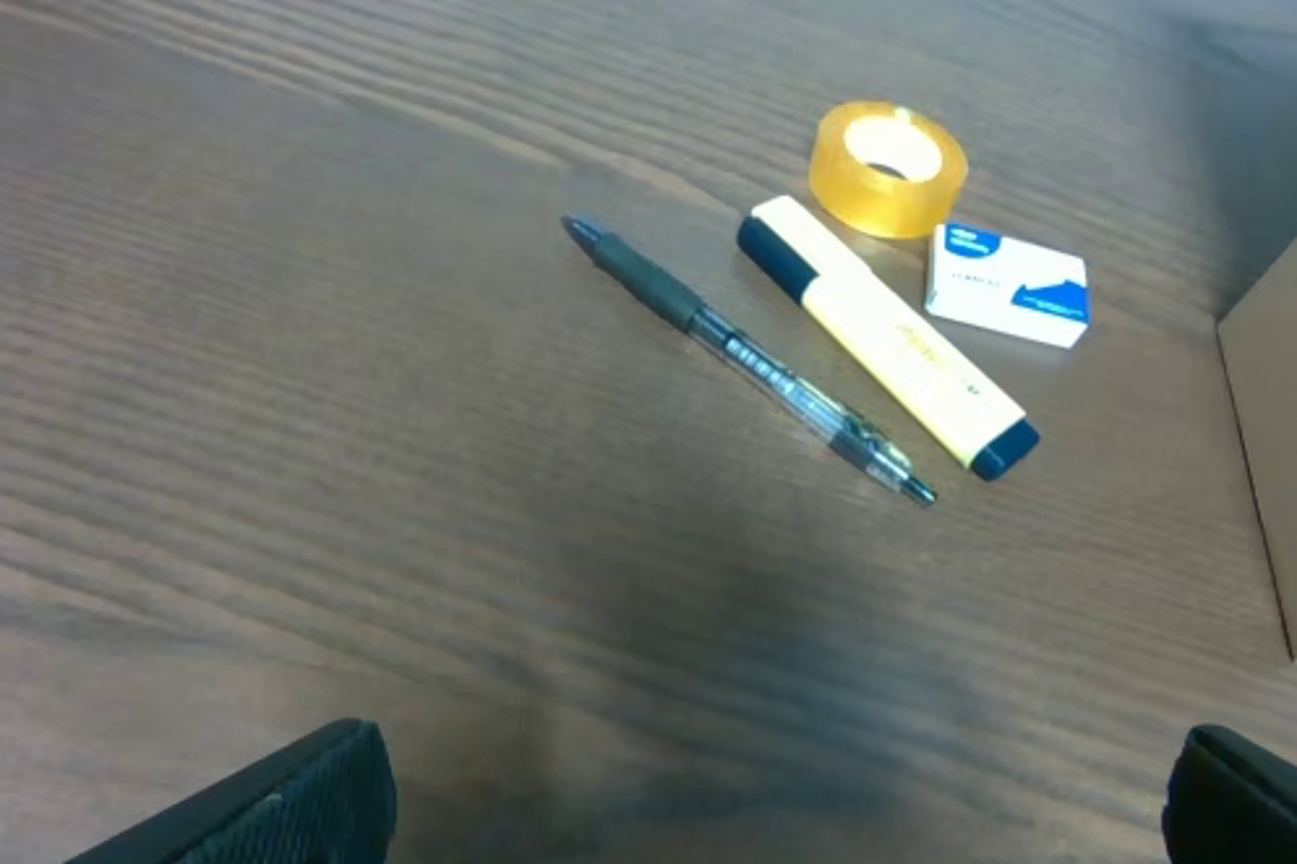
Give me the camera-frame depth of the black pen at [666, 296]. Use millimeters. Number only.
254
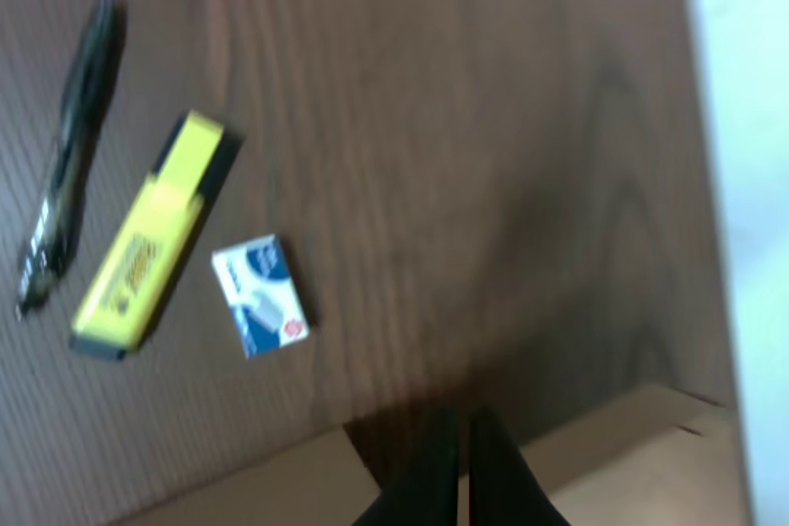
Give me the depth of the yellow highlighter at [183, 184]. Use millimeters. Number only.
214
